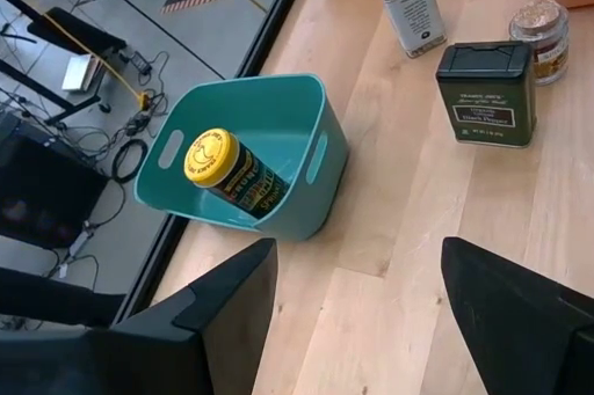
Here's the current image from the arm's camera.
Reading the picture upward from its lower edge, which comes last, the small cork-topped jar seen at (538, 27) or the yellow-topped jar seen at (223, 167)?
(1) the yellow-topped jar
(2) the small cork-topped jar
(2) the small cork-topped jar
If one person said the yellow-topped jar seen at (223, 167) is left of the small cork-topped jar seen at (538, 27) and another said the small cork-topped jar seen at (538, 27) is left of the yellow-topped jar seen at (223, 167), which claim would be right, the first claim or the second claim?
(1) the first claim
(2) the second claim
(1) the first claim
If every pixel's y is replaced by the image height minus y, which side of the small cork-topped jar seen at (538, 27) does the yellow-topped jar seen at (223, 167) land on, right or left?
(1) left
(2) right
(1) left
